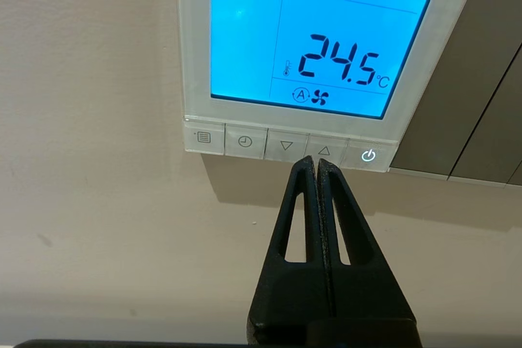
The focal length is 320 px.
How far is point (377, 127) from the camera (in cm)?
12.2
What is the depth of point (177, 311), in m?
0.243
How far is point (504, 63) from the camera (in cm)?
11.2
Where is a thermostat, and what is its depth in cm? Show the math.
Pixel: (307, 70)
Endpoints: (183, 85), (426, 85)
Size in the image = 426 − 183 = 243 px
Physical size ≈ 8.6 cm
Distance = focal length × physical size / size in the image = 320 × 8.6 / 243 = 11.3 cm
